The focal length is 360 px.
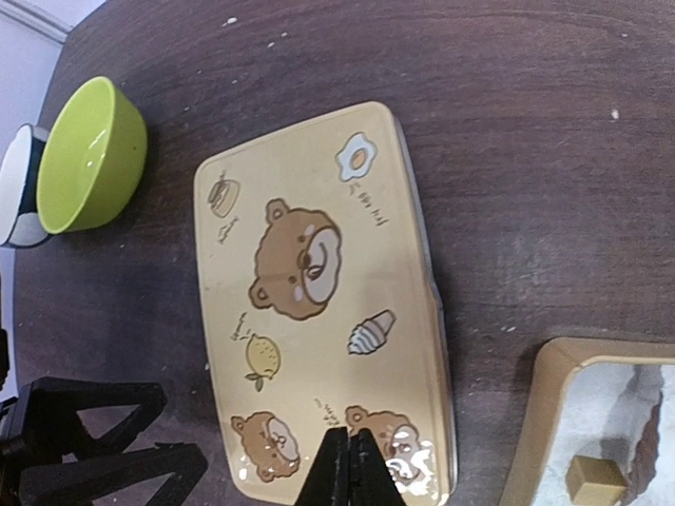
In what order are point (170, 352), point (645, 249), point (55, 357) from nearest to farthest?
point (645, 249) → point (170, 352) → point (55, 357)

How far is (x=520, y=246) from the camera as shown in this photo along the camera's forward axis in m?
0.139

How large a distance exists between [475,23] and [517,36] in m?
0.024

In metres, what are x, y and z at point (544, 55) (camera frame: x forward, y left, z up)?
(0.141, -0.101, 0.098)

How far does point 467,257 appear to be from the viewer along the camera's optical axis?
14.7cm

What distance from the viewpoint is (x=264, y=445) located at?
0.517ft

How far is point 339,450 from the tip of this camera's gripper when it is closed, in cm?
1.7

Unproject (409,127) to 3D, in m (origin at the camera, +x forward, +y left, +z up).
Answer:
(0.162, -0.032, 0.059)

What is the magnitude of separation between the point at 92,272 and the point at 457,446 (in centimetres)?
28.4

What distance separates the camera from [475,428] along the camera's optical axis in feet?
0.446

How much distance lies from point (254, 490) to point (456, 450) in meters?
0.106

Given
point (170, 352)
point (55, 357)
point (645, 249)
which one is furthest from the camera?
point (55, 357)

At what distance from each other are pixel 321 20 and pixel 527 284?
0.617 feet

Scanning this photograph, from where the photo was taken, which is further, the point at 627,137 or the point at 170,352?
the point at 170,352

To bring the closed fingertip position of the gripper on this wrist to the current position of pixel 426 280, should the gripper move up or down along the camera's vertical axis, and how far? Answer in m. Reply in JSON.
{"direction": "up", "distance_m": 0.042}

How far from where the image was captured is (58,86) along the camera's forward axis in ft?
1.102

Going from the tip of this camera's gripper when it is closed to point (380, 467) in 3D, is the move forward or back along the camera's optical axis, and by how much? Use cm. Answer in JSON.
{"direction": "back", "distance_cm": 2.3}

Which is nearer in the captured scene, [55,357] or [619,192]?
[619,192]

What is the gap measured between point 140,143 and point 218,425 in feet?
0.605

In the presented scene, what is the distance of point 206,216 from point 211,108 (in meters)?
0.080

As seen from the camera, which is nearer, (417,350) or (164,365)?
(417,350)

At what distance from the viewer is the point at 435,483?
12.5 cm

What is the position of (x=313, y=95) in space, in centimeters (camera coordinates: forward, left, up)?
(18.4, 1.6, 8.5)

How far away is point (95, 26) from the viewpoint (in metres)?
0.324

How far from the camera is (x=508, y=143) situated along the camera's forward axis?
0.475 feet

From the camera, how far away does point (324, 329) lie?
154mm

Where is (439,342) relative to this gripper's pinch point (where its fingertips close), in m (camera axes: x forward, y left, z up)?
(0.046, -0.037, 0.017)
